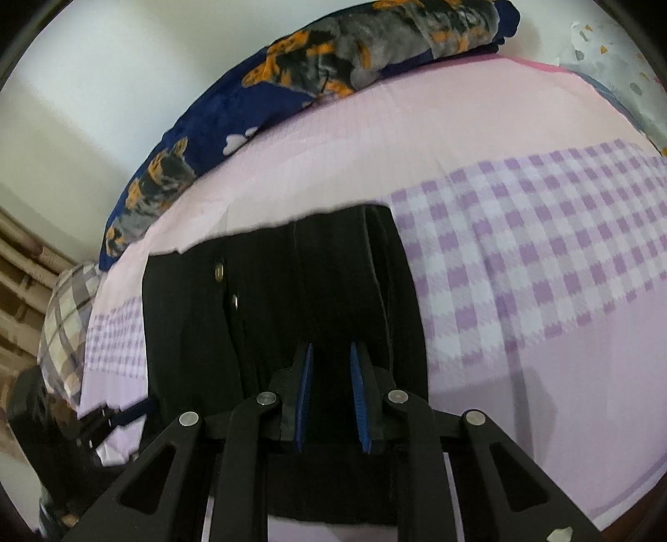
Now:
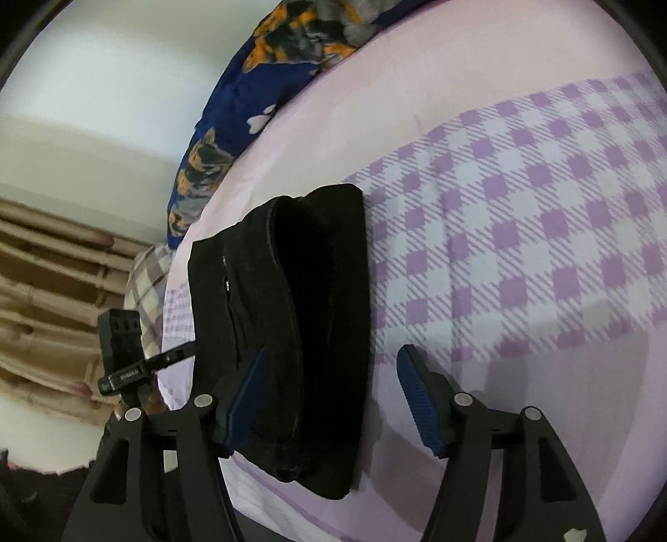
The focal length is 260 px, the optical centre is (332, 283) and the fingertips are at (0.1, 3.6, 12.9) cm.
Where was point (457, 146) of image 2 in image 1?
[480, 187]
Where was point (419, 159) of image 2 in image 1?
[444, 194]
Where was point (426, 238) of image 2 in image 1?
[463, 257]
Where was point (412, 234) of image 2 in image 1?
[449, 254]
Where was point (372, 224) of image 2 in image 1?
[403, 245]
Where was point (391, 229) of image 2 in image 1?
[425, 250]
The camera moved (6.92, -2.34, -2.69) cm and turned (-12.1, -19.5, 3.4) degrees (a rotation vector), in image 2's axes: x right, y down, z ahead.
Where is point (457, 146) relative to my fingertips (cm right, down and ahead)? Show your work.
Match in image 1: (480, 187)
Lens distortion: too large to triangulate
Depth by eye: about 12.0 cm
Right of the camera: about 7.2 cm
Down from the camera: about -7.8 cm
From the fingertips = (right, down, depth) - fingertips = (7.2, -7.8, 12.0) - (0.1, 3.6, 12.9) = (7.1, -11.4, -0.9) cm
Would the fingertips close on that exact spot? no
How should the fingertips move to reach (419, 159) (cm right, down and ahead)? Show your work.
Match in image 1: (444, 194)
Lens distortion: significant, but it mostly cancels in the depth
Without the rotation = (444, 194) rotated by (12.1, 19.5, -3.4) degrees = (588, 78)
Parallax in x = 588 - 419 = 169 px
Pixels from centre = 588 - 332 = 256 px
Depth = (focal length * move right - pixels from centre * move ahead) / parallax = (260 * 6.92 - 256 * (-2.69)) / 169 = (1799.2 - (-688.64)) / 169 = 2487.84 / 169 = 14.7 cm
Right of the camera: about 5.6 cm
Down from the camera: about -8.0 cm
From the fingertips = (right, down, depth) - fingertips = (5.6, -8.0, 14.7) - (0.1, 3.6, 12.9) = (5.5, -11.6, 1.8) cm
Would the fingertips close on that exact spot? no
